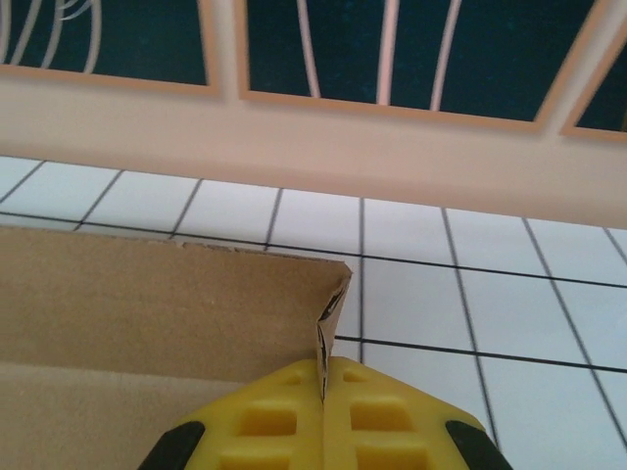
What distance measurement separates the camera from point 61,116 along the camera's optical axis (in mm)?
448

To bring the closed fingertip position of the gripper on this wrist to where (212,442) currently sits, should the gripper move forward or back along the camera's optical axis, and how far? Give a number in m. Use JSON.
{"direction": "back", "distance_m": 0.034}

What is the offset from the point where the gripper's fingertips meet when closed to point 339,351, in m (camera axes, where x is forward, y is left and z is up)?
(0.231, -0.020, -0.059)

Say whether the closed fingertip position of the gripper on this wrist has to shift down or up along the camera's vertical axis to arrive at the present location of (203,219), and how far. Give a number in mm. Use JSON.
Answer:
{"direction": "up", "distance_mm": 56}

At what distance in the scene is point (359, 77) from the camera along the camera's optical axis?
0.392 meters

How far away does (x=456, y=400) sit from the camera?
0.300m

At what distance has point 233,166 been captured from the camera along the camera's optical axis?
476 mm

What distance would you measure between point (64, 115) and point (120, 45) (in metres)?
0.123

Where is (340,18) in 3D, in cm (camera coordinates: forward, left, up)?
(35.6, -2.5, 20.5)

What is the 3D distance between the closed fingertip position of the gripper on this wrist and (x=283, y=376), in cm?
1.6

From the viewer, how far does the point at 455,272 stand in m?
0.398

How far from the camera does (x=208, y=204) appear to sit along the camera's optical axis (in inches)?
17.47

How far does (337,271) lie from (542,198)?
0.442 meters

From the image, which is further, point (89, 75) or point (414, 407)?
point (89, 75)

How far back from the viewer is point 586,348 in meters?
0.344

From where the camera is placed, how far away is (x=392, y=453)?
58 mm

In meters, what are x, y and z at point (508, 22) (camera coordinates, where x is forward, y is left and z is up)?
(0.347, -0.177, 0.197)

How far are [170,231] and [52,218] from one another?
0.128m

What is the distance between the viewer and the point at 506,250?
16.83 inches

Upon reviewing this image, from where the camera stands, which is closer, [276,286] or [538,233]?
[276,286]

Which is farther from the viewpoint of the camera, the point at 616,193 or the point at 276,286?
the point at 616,193

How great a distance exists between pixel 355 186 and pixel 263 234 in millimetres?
137

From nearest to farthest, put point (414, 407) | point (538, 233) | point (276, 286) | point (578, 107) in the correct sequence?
point (414, 407) < point (276, 286) < point (578, 107) < point (538, 233)

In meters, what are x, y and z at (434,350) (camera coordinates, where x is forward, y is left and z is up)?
(0.331, -0.104, -0.095)

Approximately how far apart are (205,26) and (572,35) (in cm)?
34.3

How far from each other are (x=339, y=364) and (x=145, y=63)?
0.419m

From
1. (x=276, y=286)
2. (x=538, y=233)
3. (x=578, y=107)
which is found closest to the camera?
(x=276, y=286)
